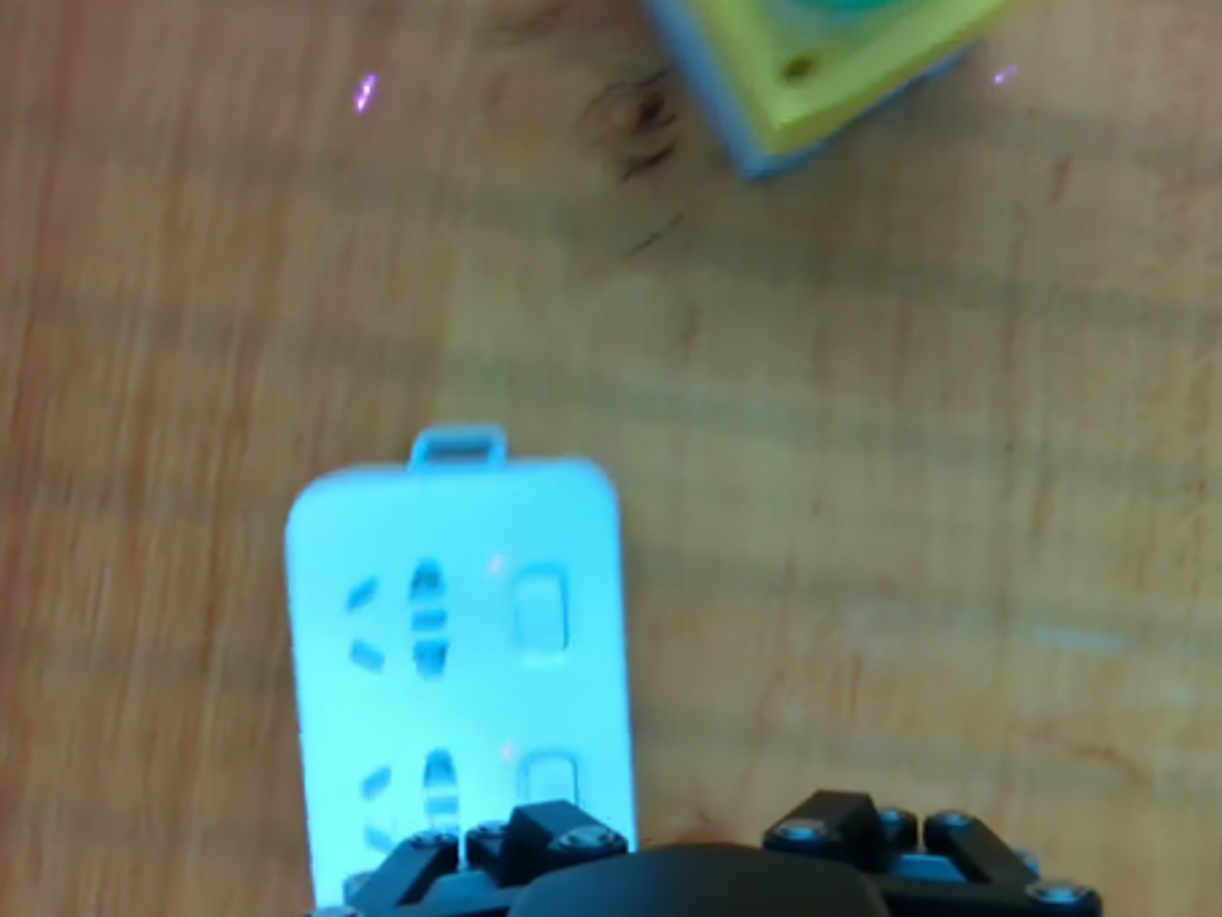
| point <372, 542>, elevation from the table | 3.0 cm |
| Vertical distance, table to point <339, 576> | 3.0 cm |
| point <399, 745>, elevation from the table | 2.9 cm |
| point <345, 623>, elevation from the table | 3.0 cm |
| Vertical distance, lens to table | 30.5 cm |
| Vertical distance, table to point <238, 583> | 0.0 cm |
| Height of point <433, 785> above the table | 2.9 cm |
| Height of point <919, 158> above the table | 0.0 cm |
